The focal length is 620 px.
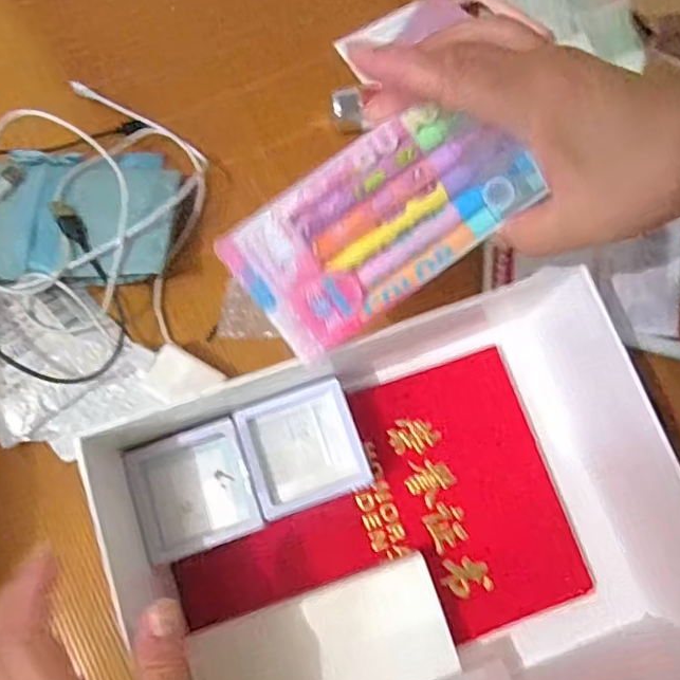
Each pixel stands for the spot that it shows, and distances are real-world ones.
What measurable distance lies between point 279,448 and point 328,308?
12.1 centimetres

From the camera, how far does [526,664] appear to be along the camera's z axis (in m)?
0.397

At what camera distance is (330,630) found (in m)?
0.367

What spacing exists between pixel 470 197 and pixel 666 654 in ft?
1.025

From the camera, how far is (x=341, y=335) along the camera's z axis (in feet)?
1.013

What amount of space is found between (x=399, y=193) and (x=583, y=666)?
0.323 meters

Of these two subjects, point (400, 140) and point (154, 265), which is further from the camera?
point (154, 265)

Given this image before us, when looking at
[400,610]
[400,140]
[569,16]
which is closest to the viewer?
[400,140]

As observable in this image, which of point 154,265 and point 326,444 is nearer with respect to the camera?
point 326,444

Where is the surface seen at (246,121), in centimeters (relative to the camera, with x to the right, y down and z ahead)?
(-7.7, -18.1, 51.5)

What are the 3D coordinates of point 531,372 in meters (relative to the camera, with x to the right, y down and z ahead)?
(0.137, 0.023, 0.439)

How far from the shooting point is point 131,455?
38.3cm

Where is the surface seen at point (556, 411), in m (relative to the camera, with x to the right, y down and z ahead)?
(0.153, 0.050, 0.430)

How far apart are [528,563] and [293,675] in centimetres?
16.4

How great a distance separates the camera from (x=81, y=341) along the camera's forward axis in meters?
0.443

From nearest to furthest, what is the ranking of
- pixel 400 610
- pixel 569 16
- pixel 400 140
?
1. pixel 400 140
2. pixel 400 610
3. pixel 569 16

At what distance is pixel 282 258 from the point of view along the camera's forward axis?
0.985ft

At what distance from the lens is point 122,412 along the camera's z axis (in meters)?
0.436

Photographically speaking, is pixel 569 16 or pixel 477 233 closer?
pixel 477 233

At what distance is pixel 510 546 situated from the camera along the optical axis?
40.5 cm

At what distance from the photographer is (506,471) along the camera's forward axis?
0.415m

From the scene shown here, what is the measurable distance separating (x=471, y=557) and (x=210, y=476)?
0.580 ft

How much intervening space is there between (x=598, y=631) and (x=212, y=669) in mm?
246
